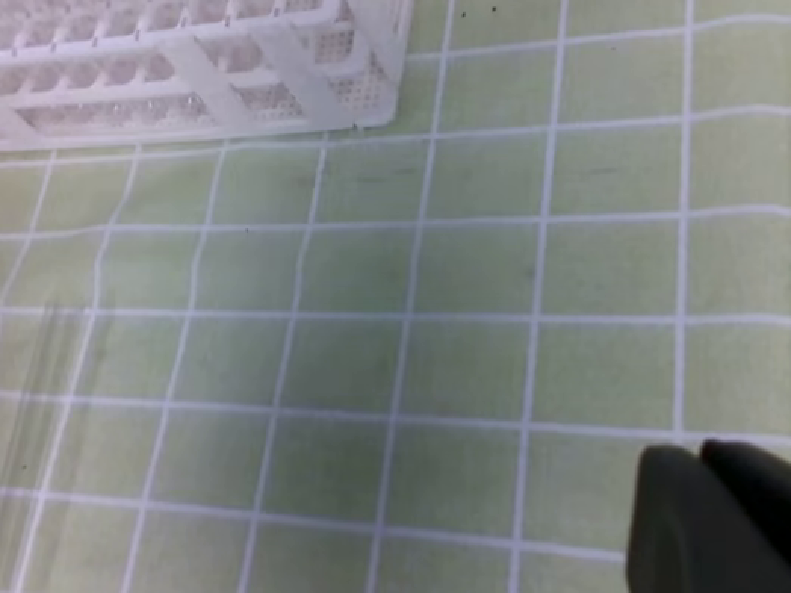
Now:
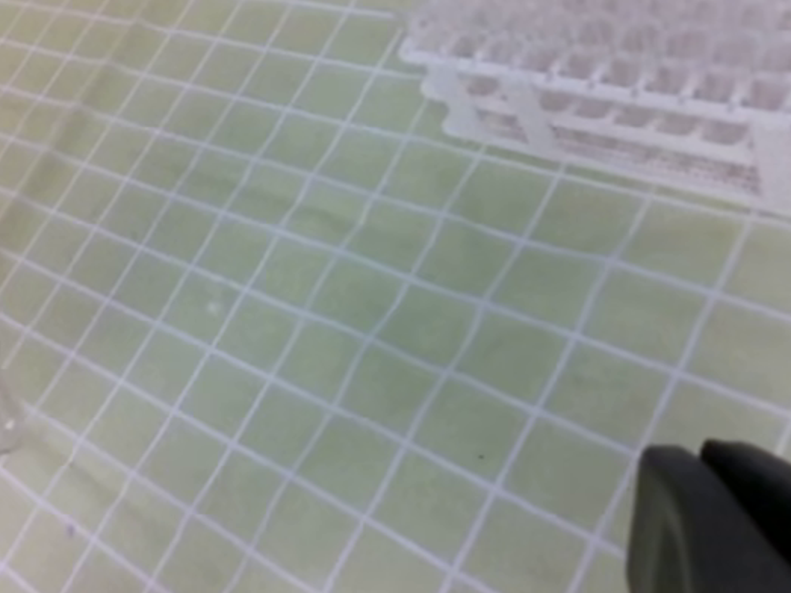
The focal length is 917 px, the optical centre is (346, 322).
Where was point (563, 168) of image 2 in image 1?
[54, 154]
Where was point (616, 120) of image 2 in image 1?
[67, 85]
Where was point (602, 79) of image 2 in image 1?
[25, 44]
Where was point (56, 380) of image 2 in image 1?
out of view
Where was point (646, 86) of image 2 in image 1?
[64, 39]
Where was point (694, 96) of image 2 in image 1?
[107, 35]
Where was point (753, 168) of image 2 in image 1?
[195, 94]
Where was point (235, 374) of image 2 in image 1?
out of view
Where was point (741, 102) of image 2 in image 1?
[146, 28]
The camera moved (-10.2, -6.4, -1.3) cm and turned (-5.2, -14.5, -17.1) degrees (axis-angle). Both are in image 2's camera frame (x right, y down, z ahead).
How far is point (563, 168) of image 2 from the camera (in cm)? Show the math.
Same point in image 1: (54, 154)
Lens distortion: small
Without the rotation = (54, 154) rotated by (5.2, 14.5, 17.1) degrees = (361, 32)
Disparity in x = 361 − 563 = -202 px
Pixels from centre = 361 − 346 = 15 px
Depth = (focal length × move right − pixels from centre × move ahead) ÷ disparity = (917 × (-10.2) − 15 × (-1.3)) ÷ (-202) = (-9353.4 − (-19.5)) ÷ (-202) = -9333.9 ÷ (-202) = 46.2 cm
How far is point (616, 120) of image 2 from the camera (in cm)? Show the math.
Same point in image 1: (67, 85)
Lens distortion: small
Without the rotation = (67, 85) rotated by (5.2, 14.5, 17.1) degrees = (392, -34)
Disparity in x = 392 − 616 = -224 px
Pixels from centre = 392 − 346 = 46 px
Depth = (focal length × move right − pixels from centre × move ahead) ÷ disparity = (917 × (-10.2) − 46 × (-1.3)) ÷ (-224) = (-9353.4 − (-59.8)) ÷ (-224) = -9293.6 ÷ (-224) = 41.5 cm
